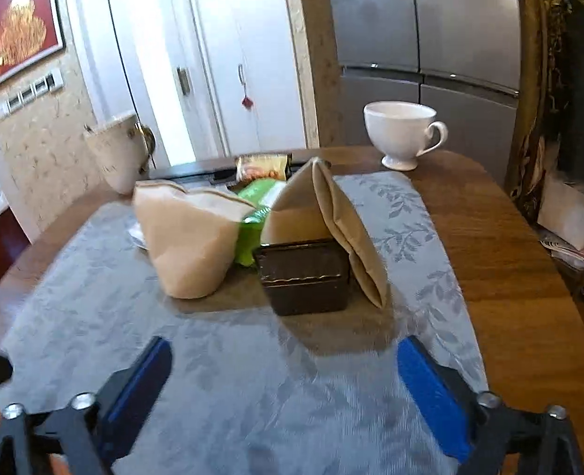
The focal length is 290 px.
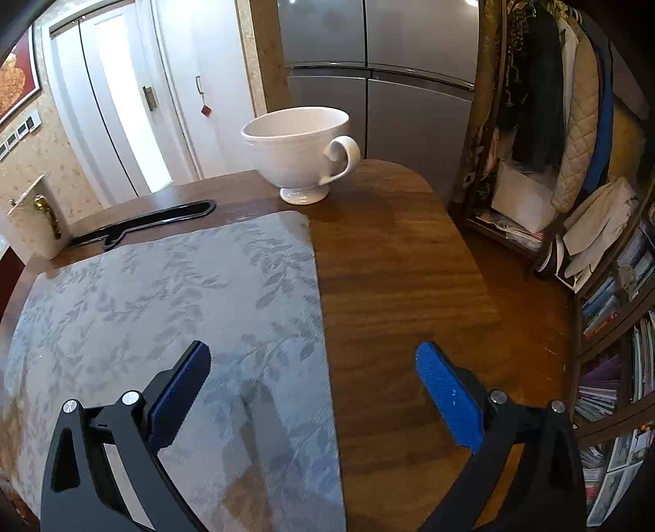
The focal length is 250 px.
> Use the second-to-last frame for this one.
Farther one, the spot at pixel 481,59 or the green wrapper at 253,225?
The spot at pixel 481,59
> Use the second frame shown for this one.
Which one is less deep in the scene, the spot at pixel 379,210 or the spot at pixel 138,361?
The spot at pixel 138,361
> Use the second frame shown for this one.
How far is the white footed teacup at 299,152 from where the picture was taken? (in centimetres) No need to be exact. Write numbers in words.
Sixteen centimetres
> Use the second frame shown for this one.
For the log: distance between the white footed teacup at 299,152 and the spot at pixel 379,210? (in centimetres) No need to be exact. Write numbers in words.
Nine centimetres
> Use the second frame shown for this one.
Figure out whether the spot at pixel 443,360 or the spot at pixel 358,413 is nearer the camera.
The spot at pixel 443,360
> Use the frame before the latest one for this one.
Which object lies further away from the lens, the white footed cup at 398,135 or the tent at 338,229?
The white footed cup
